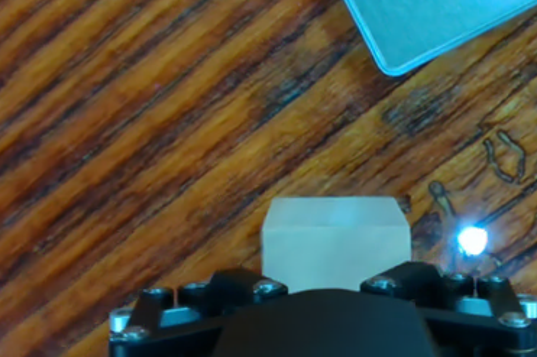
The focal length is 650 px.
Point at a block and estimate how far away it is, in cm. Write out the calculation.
Location: (333, 237)
Endpoints: (262, 245), (409, 242)
Size in the image = sqrt((409 - 262)^2 + (245 - 242)^2) = 147 px
Actual size: about 5.3 cm
Distance from the camera = focal length * actual size / size in the image = 650 * 5.3 / 147 = 23.4 cm
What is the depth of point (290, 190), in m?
0.318
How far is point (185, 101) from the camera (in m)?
0.314
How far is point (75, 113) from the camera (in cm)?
31.4
